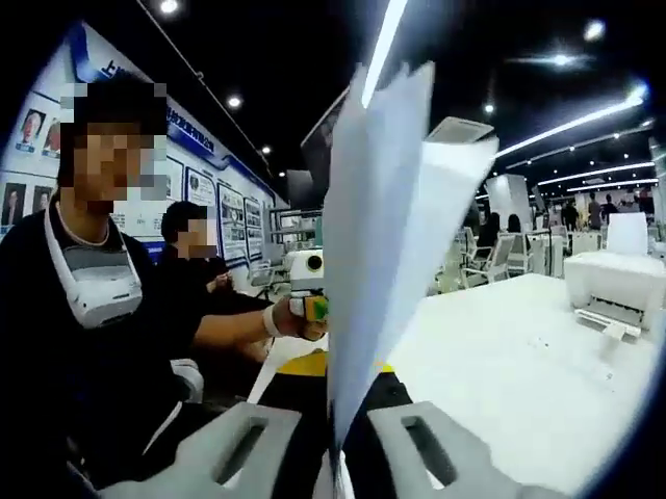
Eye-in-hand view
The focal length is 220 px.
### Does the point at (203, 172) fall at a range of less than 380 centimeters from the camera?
Yes.

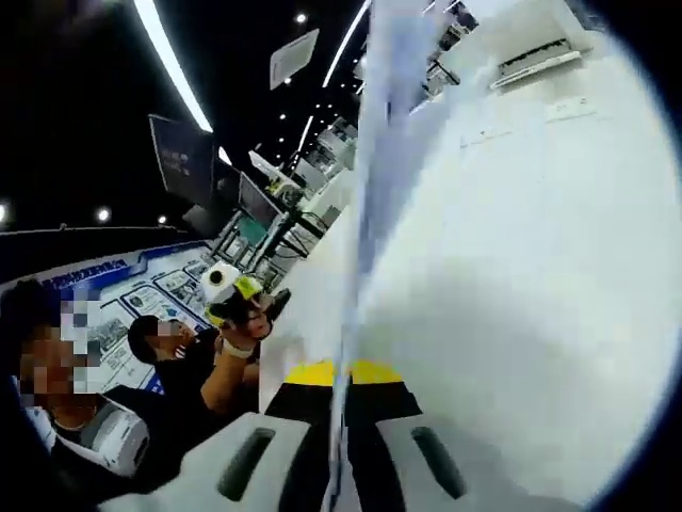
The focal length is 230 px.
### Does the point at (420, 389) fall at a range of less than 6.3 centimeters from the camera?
No.

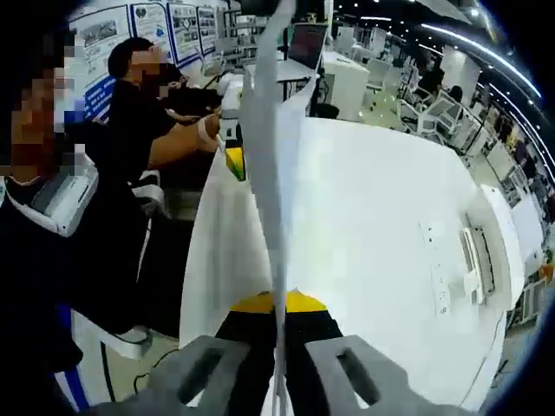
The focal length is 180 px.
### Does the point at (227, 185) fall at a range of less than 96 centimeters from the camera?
Yes.

